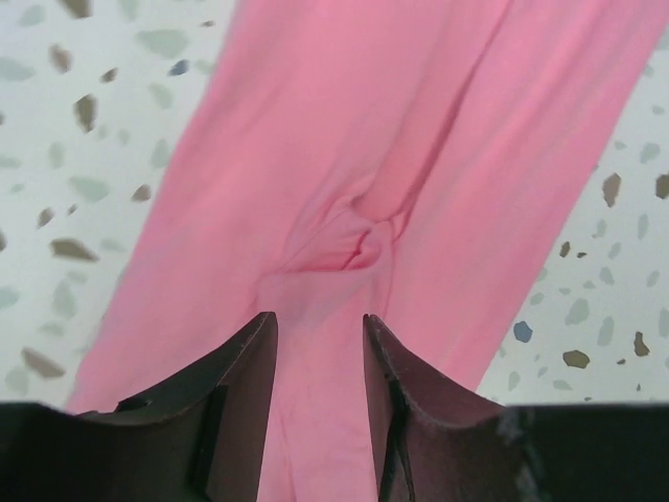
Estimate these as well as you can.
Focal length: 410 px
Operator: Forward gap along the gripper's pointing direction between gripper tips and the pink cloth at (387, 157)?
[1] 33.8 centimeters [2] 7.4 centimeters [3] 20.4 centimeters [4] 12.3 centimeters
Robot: 4
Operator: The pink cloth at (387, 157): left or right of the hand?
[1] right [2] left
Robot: 1
